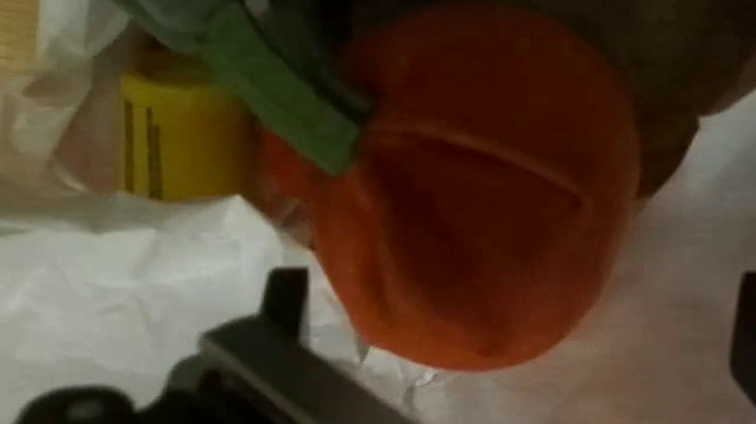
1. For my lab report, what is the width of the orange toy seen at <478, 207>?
77mm
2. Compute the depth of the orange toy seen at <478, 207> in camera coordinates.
180mm
